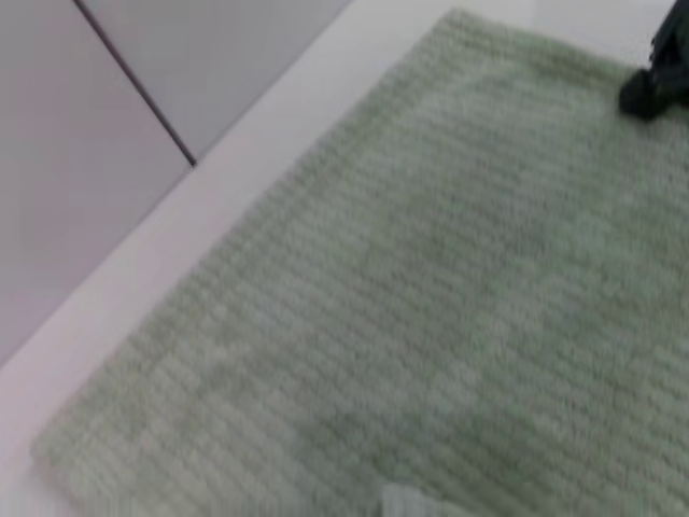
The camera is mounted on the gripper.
Q: Find the flat towel. Give the pixel, then the depth in cm. Format: JSON
A: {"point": [452, 303], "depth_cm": 31.5}
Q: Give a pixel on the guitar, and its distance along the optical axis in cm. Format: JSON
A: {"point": null, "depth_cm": null}
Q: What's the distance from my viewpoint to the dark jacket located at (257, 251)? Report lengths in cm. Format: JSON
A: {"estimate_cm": null}
Q: How far do you reckon pixel (454, 194) is from pixel (199, 279)? Report lengths in cm. Format: JSON
A: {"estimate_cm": 14.5}
Q: What depth would a depth sensor at the camera report for pixel (374, 373)? Report lengths in cm. Format: JSON
A: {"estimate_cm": 30.7}
